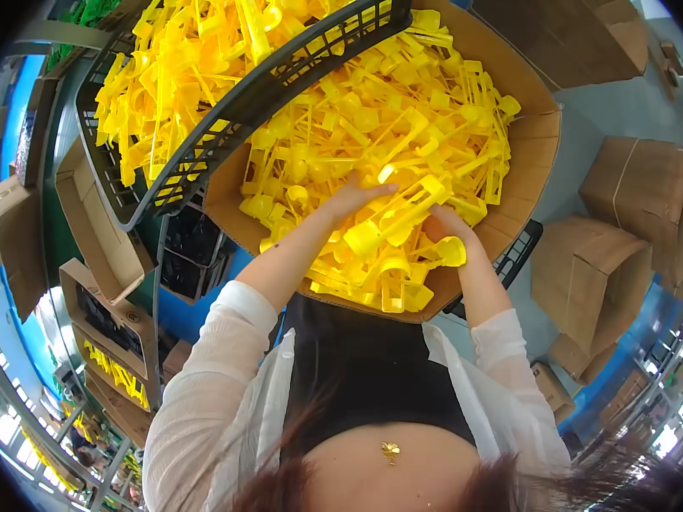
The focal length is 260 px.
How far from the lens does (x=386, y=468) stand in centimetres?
14.1

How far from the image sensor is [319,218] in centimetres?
36.4

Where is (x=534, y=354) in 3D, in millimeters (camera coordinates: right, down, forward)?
(1347, 686, 1376)

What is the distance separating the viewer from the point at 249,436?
147 millimetres

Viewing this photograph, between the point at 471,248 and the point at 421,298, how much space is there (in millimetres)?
136

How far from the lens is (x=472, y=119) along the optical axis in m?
0.453

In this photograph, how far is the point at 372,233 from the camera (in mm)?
354

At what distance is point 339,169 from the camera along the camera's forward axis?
53.9cm

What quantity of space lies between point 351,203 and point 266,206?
225 mm

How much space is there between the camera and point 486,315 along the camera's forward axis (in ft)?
1.134

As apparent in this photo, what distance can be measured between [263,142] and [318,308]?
1.188 ft

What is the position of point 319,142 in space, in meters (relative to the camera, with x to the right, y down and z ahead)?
(-0.049, -0.243, 0.525)

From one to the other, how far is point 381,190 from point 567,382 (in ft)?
6.042

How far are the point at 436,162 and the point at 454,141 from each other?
0.136m

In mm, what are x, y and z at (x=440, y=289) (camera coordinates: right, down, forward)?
(198, 67, 495)

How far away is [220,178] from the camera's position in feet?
1.660

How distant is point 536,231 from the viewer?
608 mm
